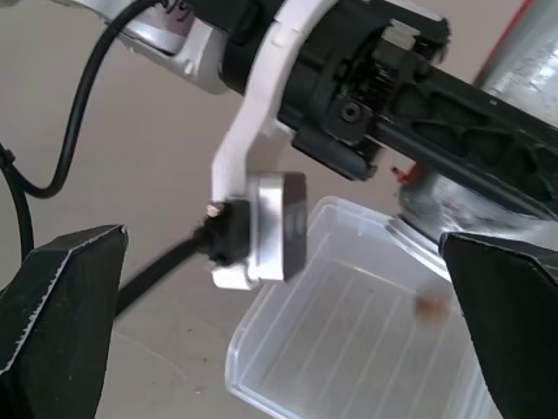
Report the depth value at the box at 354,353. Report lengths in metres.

Roughly 0.260 metres.

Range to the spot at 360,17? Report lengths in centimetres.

The spot at 360,17 sits about 15.7 centimetres away.

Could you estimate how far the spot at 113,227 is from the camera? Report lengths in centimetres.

Approximately 9.8 centimetres.

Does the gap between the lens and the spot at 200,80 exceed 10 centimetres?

Yep.

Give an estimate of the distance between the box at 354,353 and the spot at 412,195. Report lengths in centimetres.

Approximately 11.2 centimetres.

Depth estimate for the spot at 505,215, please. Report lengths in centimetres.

That's 15.8 centimetres.

